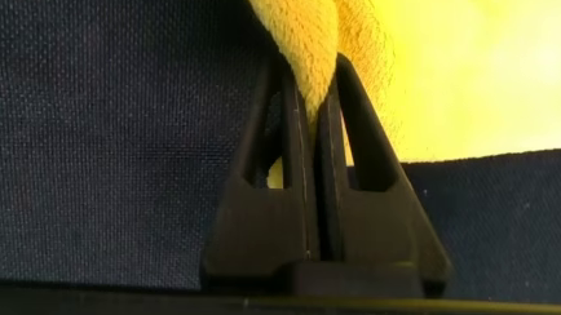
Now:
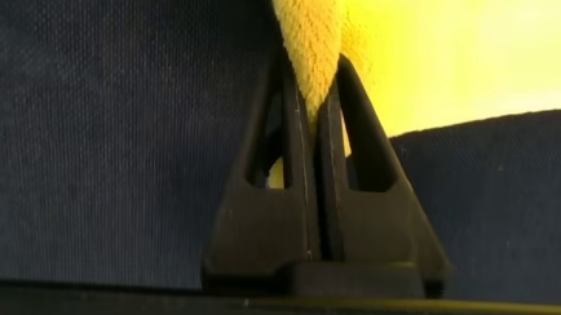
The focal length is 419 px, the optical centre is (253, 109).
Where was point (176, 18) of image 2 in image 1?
[189, 59]
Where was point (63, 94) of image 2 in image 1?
[66, 140]
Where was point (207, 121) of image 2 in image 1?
[219, 167]
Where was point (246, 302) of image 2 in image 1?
on the gripper
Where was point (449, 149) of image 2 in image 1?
[472, 192]
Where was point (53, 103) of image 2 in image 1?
[55, 149]
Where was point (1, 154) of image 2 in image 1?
out of view
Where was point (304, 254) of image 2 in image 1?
on the gripper
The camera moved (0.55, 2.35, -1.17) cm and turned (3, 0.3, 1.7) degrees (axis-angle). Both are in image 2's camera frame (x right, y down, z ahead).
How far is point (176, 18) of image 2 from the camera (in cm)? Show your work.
Match in image 1: (189, 59)
Lens distortion: small
With the camera's turn undone = (189, 59) rotated by (-3, -0.3, -1.7) degrees = (186, 83)
Shift in y = 83 - 18 = 65 px
Pixels from centre = 83 - 109 = -26 px
Depth = (focal length * move down - pixels from centre * move ahead) / shift = (419 * 2.35 - (-26) * (-1.17)) / 65 = (984.65 - 30.42) / 65 = 954.23 / 65 = 14.7 cm
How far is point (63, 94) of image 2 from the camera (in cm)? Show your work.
Match in image 1: (66, 140)
Lens distortion: small
With the camera's turn undone = (66, 140) rotated by (-3, -0.3, -1.7) degrees = (64, 168)
Shift in y = 168 - 94 = 74 px
Pixels from centre = 168 - 109 = 59 px
Depth = (focal length * move down - pixels from centre * move ahead) / shift = (419 * 2.35 - 59 * (-1.17)) / 74 = (984.65 - (-69.03)) / 74 = 1053.68 / 74 = 14.2 cm
